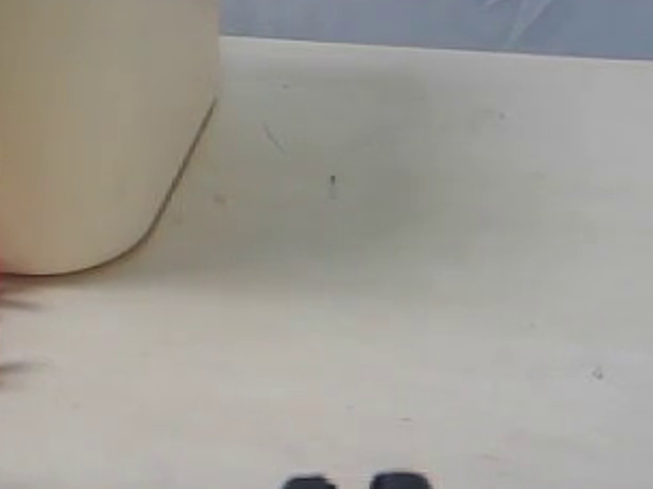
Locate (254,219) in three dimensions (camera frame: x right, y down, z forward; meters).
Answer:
(-0.034, -0.012, 0.503)

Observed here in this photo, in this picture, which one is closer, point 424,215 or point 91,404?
point 91,404

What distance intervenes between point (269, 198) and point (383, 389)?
0.152 metres

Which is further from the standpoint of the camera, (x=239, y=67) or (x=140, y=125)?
(x=239, y=67)

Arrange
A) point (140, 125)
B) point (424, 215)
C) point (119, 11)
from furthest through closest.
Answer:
point (424, 215)
point (140, 125)
point (119, 11)

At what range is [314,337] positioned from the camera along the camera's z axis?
0.425 m

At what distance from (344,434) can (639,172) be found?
244 millimetres

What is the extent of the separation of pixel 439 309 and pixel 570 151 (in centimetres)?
16.2

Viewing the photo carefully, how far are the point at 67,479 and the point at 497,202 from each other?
0.251m

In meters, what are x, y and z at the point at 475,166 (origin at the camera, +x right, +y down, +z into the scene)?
(0.077, -0.041, 0.546)

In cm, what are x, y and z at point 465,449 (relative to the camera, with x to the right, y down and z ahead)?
(4.9, 7.2, 37.1)

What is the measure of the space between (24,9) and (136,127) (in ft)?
0.277

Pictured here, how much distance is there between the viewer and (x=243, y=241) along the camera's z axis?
48.6 cm

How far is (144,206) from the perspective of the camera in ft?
1.559

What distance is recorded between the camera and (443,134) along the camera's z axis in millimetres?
576

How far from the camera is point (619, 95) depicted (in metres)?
0.615

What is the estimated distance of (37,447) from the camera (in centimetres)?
37.5

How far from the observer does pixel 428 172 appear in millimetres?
540

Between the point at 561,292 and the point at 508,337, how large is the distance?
4.2 centimetres

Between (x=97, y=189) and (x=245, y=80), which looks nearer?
(x=97, y=189)

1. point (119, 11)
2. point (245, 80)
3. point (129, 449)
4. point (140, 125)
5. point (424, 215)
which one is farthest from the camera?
point (245, 80)

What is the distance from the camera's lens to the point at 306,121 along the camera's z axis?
591 mm

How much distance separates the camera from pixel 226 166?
547 mm
